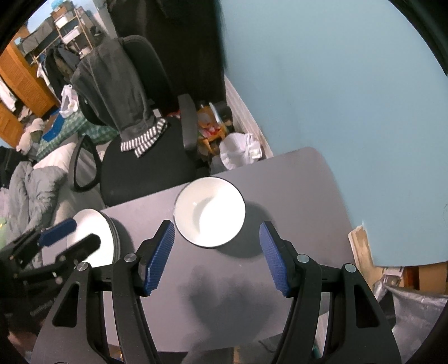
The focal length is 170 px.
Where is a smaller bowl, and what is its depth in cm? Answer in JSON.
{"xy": [210, 207], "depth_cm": 32.2}
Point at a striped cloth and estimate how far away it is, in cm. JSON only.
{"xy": [142, 143], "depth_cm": 70.3}
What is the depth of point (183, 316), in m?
0.272
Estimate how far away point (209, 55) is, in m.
0.768
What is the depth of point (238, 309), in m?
0.269
